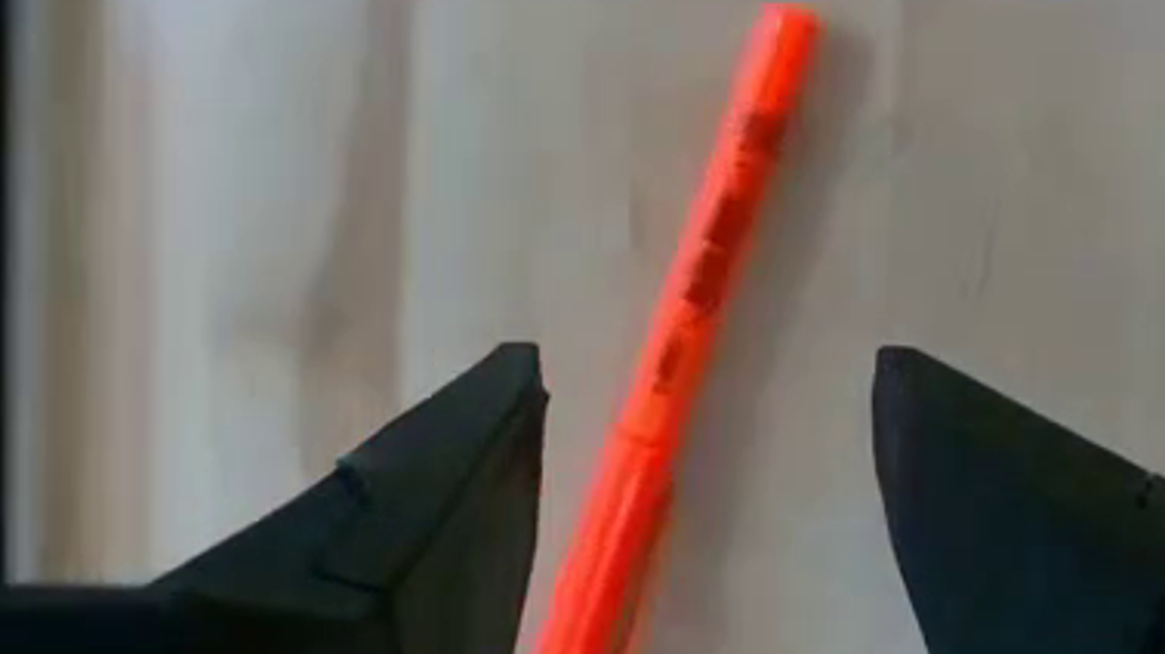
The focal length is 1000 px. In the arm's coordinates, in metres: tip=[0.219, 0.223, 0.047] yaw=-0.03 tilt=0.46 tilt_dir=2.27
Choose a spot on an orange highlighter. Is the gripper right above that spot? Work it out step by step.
Orange highlighter: at (605, 572)
Going straight down, the gripper lands at: (815, 328)
Offset right in the picture ≈ -0.034 m
Offset up in the picture ≈ -0.041 m
Picture right, in the arm's axes = (cos(yaw), sin(yaw)) = (cos(-0.03), sin(-0.03)) = (1.000, -0.030)
Picture up, in the arm's axes = (-sin(yaw), cos(yaw)) = (0.030, 1.000)
Move = offset right × picture right + offset up × picture up = -0.034 × (1.000, -0.030) + (-0.041) × (0.030, 1.000) = (-0.035, -0.040) m
Target = tip + move = (0.219, 0.223) + (-0.035, -0.040) = (0.184, 0.183) m
Length of the move = √((-0.035)² + (-0.040)²) = 0.053 m
Lined up (within 0.02 m)? 0.053 ≥ 0.02, so no
